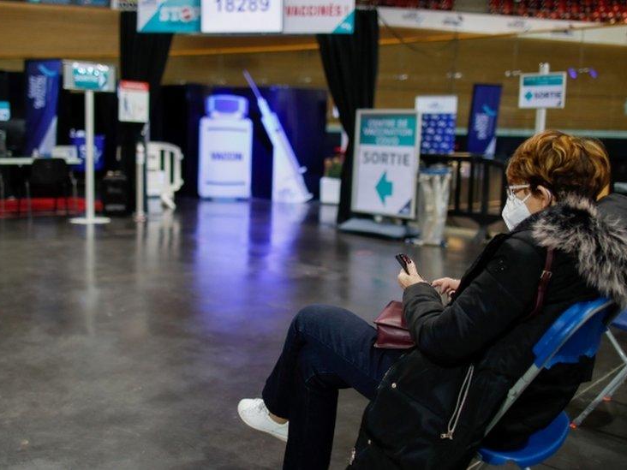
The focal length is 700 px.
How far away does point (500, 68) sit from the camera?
11115 millimetres

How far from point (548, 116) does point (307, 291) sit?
6970 millimetres

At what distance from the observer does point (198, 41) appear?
41.6 feet

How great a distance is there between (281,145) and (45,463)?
32.4ft

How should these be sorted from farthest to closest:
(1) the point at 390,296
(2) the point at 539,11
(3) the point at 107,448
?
(2) the point at 539,11 → (1) the point at 390,296 → (3) the point at 107,448

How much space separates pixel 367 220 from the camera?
8.39 m

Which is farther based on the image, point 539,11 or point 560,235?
point 539,11

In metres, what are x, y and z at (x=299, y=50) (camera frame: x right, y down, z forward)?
(-0.25, -3.28, 12.45)

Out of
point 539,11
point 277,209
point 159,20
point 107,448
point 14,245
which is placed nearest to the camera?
point 107,448

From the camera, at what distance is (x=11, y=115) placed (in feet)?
36.6

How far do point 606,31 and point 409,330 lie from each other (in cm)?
907

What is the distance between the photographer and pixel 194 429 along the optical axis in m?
2.72

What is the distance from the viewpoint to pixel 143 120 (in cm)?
902

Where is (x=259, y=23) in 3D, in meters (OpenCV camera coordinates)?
(-0.63, -2.45, 8.09)

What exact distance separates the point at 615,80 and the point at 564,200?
8.97 metres

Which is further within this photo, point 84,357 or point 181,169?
point 181,169

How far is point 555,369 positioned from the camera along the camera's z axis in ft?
5.60

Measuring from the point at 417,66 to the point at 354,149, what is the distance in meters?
3.88

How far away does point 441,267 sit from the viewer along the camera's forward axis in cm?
631

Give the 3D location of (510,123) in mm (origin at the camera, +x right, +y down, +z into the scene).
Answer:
(3232, -1832, 11582)

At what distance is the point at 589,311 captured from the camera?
1577 millimetres

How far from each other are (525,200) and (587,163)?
175mm
